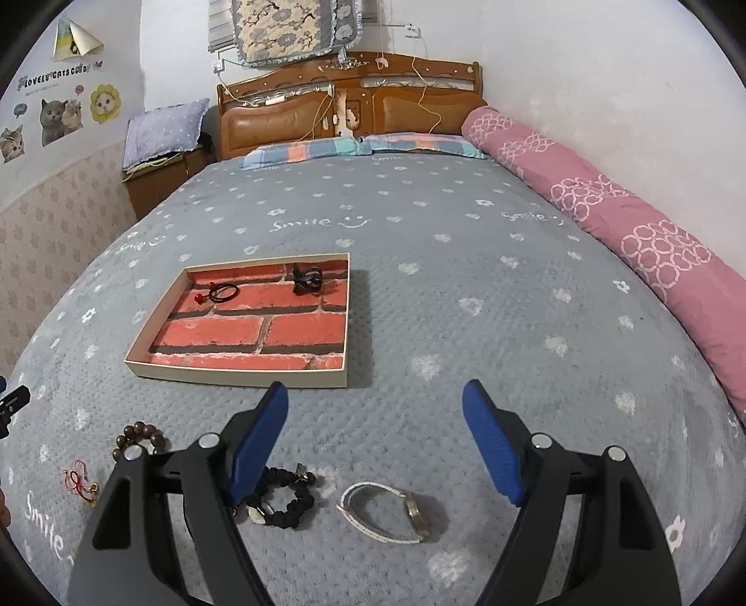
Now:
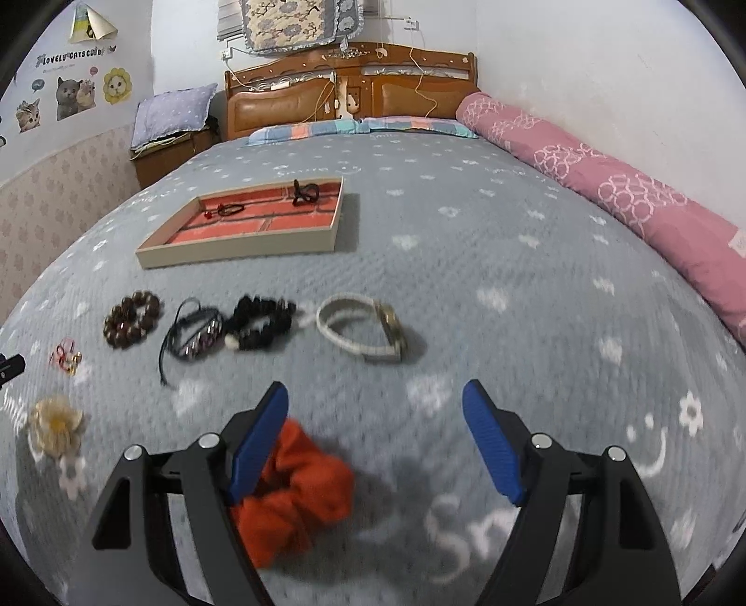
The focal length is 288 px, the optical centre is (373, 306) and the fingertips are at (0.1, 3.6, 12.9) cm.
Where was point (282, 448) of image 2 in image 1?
out of view
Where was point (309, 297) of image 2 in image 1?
[328, 459]
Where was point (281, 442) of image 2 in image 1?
out of view
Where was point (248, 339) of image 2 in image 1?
[273, 518]
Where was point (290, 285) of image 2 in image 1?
[304, 439]
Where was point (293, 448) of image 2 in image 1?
out of view
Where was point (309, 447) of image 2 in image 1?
out of view
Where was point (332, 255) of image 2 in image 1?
[346, 393]
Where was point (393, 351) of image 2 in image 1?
[416, 540]
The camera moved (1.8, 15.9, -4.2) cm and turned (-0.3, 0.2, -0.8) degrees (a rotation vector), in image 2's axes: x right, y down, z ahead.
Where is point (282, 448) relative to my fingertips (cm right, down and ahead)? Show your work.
Match in image 1: out of view, so can't triangulate
Estimated depth ≈ 13.5 cm
Right of the camera ≈ -4.9 cm
Down from the camera ≈ 7.6 cm
From the fingertips = (right, down, depth) − fingertips = (-4.9, 7.6, 13.5) − (0.1, 3.6, 12.9) = (-5.0, 4.0, 0.6) cm
If I closed now, would that point be between the fingertips? no
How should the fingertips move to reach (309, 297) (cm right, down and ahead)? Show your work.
Match in image 1: (328, 459)
Lens distortion: too large to triangulate
Estimated depth ≈ 29.7 cm
Right of the camera = (x − centre x) × depth ÷ focal length = (309 − 373) × 29.7 ÷ 288 = -6.6 cm
Down from the camera = (y − centre y) × depth ÷ focal length = (297 − 306) × 29.7 ÷ 288 = -0.9 cm
From the fingertips = (right, down, depth) − fingertips = (-6.6, -0.9, 29.7) − (0.1, 3.6, 12.9) = (-6.7, -4.5, 16.8) cm
If I closed now, would that point be between the fingertips? no
